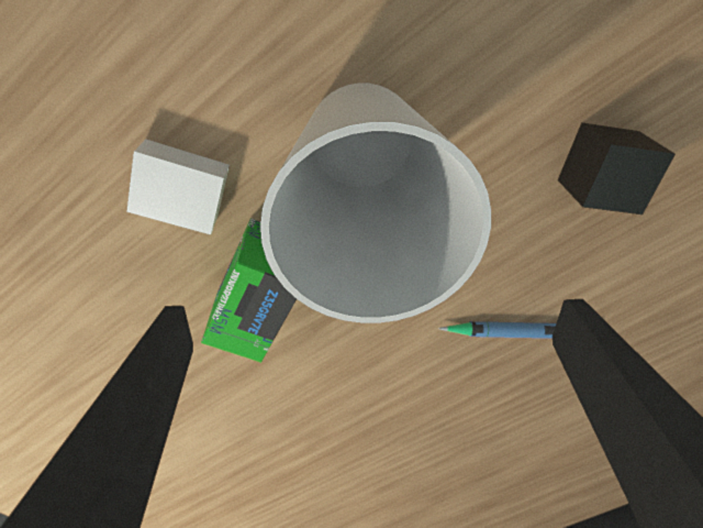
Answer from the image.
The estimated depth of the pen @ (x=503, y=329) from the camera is 341mm.
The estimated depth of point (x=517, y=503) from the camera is 484mm.
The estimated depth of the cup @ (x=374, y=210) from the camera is 264mm.
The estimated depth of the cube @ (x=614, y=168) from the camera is 248mm.
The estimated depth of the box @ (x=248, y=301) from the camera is 269mm.
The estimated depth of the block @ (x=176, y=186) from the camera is 263mm.
